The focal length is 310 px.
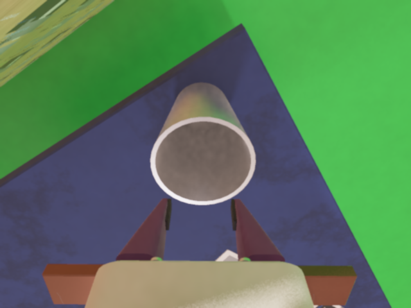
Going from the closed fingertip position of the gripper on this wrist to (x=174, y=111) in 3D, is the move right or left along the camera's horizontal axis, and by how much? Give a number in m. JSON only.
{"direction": "left", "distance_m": 0.020}

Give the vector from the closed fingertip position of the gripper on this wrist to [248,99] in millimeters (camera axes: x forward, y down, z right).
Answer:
(121, -80, 43)

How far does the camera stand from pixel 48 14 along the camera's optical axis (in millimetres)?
359

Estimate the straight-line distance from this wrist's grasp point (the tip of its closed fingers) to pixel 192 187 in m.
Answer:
0.07

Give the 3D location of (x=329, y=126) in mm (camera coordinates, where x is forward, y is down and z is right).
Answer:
(1197, -104, 473)

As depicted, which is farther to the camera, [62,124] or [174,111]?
[62,124]

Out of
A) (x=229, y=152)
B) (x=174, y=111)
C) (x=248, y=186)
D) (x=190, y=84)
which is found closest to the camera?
(x=174, y=111)

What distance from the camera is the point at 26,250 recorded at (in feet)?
1.30

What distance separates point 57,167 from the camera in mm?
333

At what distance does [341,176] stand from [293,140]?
3.656 ft

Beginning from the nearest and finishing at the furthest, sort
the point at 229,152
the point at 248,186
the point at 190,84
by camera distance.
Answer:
the point at 229,152 < the point at 190,84 < the point at 248,186

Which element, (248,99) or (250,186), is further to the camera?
(250,186)

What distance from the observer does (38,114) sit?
1.14 meters

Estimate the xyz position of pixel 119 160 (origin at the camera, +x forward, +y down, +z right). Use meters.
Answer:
(0.330, 0.006, -0.090)

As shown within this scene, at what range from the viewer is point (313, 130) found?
3.954ft

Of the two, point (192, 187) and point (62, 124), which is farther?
point (62, 124)

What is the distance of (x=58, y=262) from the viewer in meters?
0.41

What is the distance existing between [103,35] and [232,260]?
865 mm

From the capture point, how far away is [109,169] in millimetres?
336

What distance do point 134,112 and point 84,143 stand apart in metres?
0.06

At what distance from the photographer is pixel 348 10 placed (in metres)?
0.98

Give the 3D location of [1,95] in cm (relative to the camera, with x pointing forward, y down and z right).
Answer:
(110.2, -20.6, -71.4)

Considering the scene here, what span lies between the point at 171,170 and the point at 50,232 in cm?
22.8

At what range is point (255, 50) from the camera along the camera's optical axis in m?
0.28

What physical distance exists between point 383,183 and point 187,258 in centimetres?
121.8

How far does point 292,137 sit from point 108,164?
0.19 metres
